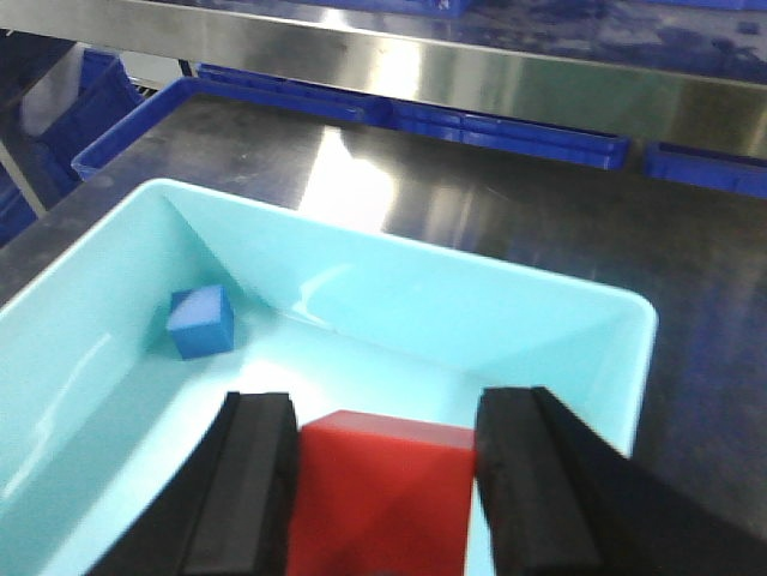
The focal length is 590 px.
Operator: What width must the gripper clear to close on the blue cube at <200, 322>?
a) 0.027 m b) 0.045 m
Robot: b
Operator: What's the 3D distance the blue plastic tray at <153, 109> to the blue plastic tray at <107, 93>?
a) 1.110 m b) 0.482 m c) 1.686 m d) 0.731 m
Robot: b
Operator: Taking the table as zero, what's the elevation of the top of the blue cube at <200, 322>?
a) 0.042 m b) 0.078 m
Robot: a
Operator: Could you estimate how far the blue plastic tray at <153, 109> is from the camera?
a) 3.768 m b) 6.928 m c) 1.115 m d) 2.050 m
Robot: c
